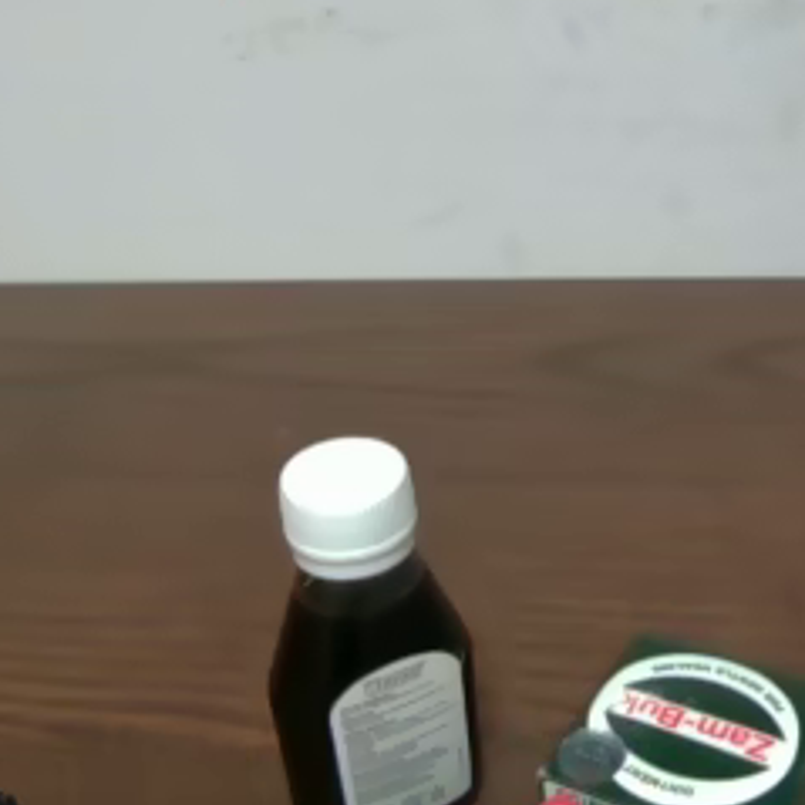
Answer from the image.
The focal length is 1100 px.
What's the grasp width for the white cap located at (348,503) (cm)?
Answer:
3.0 centimetres.
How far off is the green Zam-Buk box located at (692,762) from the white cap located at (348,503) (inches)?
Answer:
4.5 inches.
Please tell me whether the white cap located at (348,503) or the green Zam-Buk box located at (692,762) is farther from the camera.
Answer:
The green Zam-Buk box.
